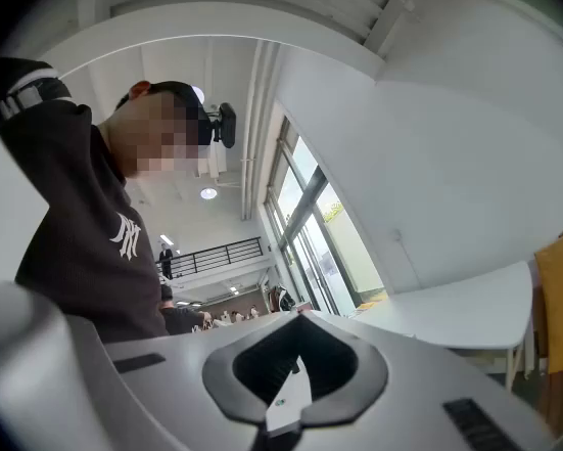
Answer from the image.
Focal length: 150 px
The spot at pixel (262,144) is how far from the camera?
It's about 365.3 centimetres away.
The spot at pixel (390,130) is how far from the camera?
It's about 97.2 centimetres away.
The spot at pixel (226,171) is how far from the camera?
It's about 468.2 centimetres away.
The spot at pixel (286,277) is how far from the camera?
It's about 446.9 centimetres away.
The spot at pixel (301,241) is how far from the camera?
It's about 341.7 centimetres away.
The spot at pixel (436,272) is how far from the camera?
It's about 80.1 centimetres away.
